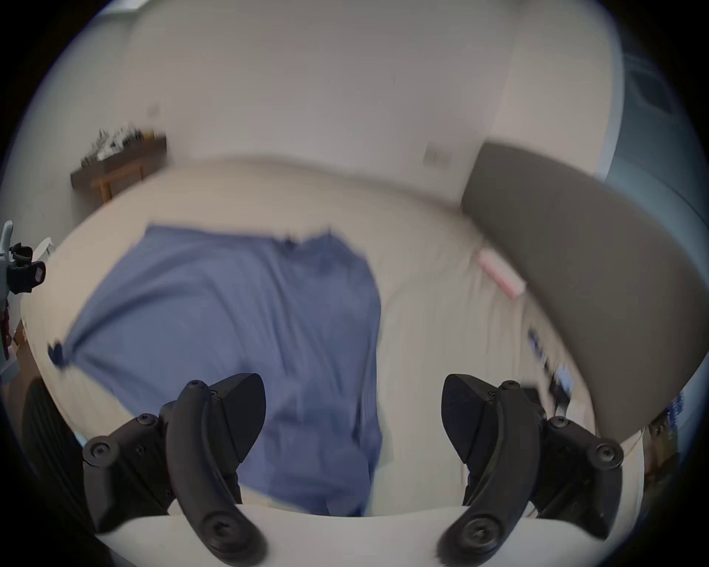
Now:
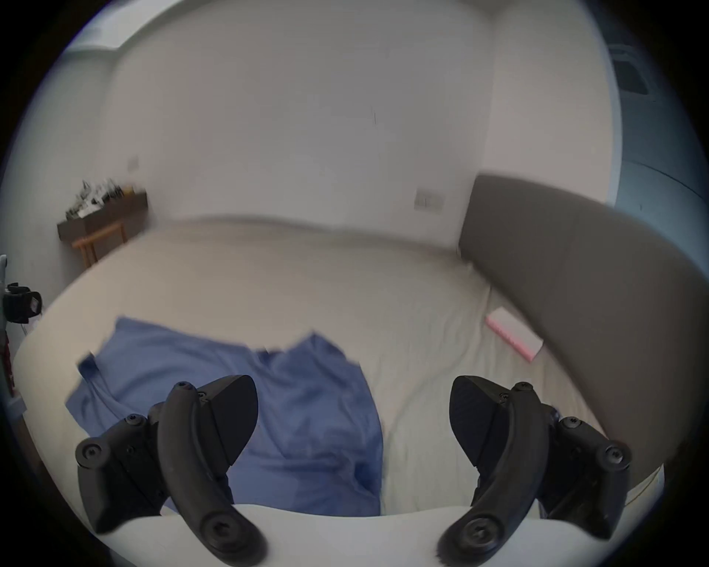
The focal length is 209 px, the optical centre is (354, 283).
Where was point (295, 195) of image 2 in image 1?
[313, 139]
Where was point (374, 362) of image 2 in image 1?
[376, 259]
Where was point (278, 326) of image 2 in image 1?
[298, 228]
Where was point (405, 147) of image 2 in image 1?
[420, 107]
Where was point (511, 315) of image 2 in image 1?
[499, 257]
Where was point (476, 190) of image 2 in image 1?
[482, 154]
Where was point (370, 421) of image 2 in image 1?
[371, 294]
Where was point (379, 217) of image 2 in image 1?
[390, 166]
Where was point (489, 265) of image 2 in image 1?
[485, 219]
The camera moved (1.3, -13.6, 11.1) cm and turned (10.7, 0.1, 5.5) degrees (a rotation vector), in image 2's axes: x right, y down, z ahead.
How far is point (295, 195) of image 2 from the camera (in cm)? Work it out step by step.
Same point in image 1: (313, 139)
Lens distortion: too large to triangulate
Depth ≈ 109.3 cm
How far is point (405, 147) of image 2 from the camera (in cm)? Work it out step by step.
Same point in image 1: (420, 107)
Lens distortion: too large to triangulate
Depth ≈ 96.6 cm
